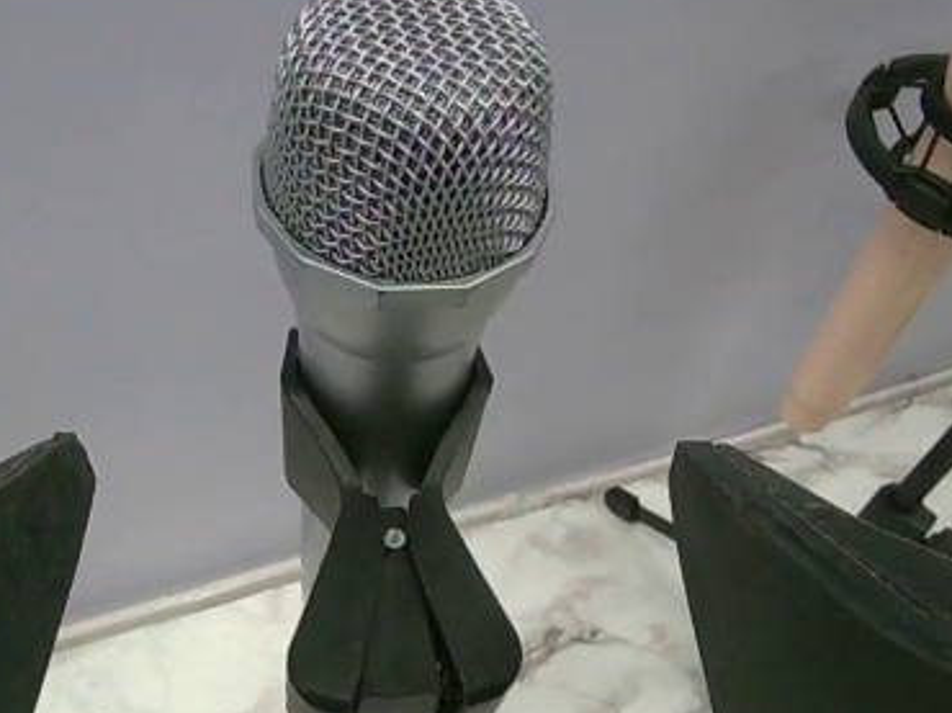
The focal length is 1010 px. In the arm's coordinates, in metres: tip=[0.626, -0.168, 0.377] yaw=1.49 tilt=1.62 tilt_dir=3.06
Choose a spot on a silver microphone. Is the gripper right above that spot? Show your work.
Silver microphone: pixel (402, 158)
Where the gripper would land: (369, 591)
Gap right in the image ≈ -0.002 m
Gap up in the image ≈ 0.025 m
Image right, in the arm's axes = (cos(yaw), sin(yaw)) = (cos(1.49), sin(1.49)) = (0.081, 0.997)
Image up, in the arm's axes = (-sin(yaw), cos(yaw)) = (-0.997, 0.081)
Move = gap right × image right + gap up × image up = -0.002 × (0.081, 0.997) + 0.025 × (-0.997, 0.081) = (-0.025, 0.000) m
New position = tip + move = (0.626, -0.168) + (-0.025, 0.000) = (0.601, -0.168) m
Length of the move = √((-0.025)² + 0.000²) = 0.025 m
Lined up (within 0.02 m)? 0.025 ≥ 0.02, so no
